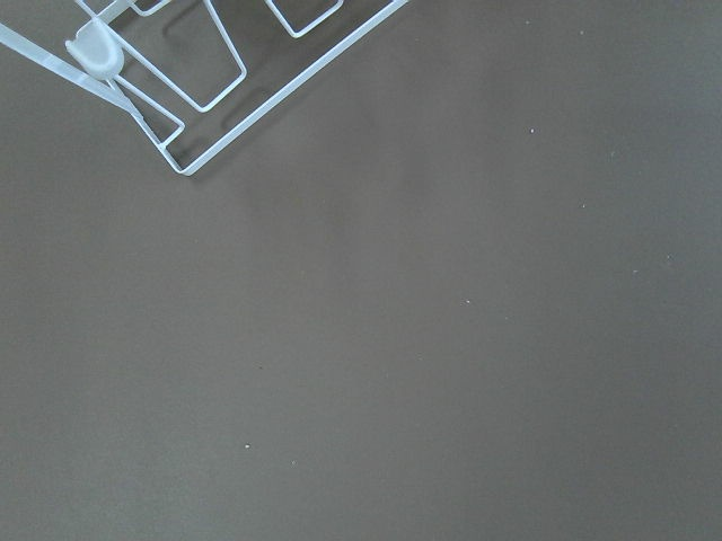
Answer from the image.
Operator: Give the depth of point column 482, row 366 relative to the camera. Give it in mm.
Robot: 390 mm
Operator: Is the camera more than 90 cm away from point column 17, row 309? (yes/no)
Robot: no
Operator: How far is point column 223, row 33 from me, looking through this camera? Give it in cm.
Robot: 33.7 cm
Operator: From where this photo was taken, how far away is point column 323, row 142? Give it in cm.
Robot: 38.8 cm
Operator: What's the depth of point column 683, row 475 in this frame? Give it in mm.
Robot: 385 mm
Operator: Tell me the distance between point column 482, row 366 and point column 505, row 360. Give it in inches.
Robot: 0.7 in
